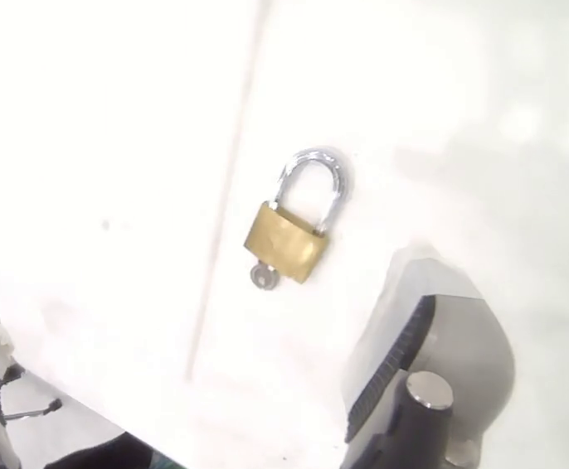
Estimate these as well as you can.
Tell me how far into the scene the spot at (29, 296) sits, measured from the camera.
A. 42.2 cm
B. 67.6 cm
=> A
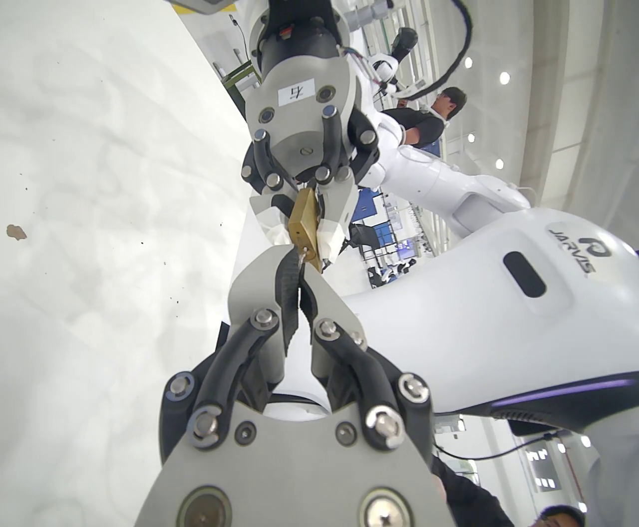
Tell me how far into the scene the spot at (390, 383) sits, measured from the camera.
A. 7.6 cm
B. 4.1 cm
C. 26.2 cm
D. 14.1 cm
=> A
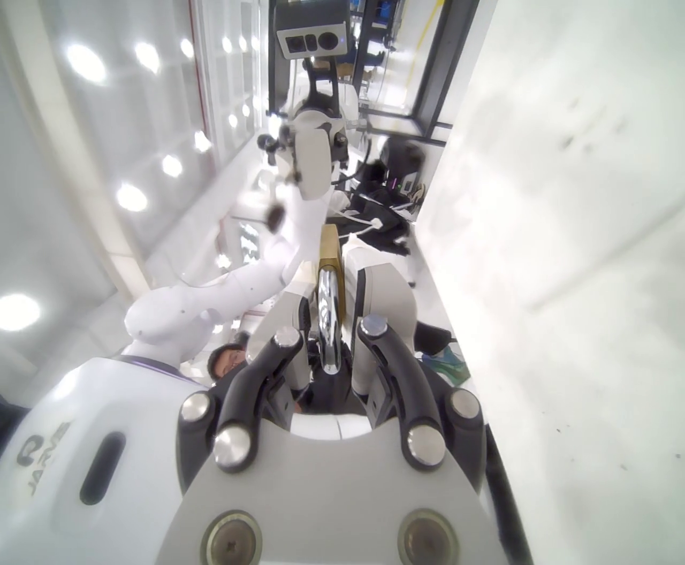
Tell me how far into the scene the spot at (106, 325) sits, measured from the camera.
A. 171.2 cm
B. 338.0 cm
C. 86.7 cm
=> B
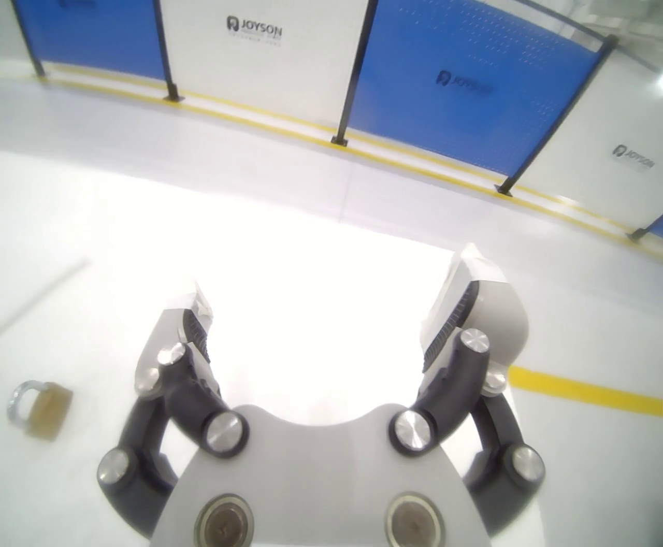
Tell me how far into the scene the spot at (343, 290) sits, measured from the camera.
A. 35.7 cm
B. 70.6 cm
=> A
